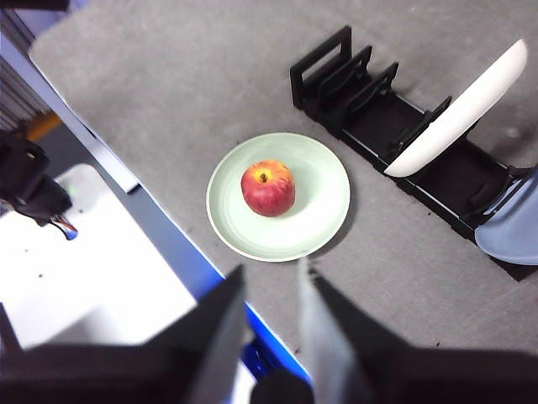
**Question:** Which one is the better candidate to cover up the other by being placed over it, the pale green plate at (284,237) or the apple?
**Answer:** The pale green plate.

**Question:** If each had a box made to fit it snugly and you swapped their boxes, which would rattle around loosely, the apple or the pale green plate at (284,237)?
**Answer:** The apple.

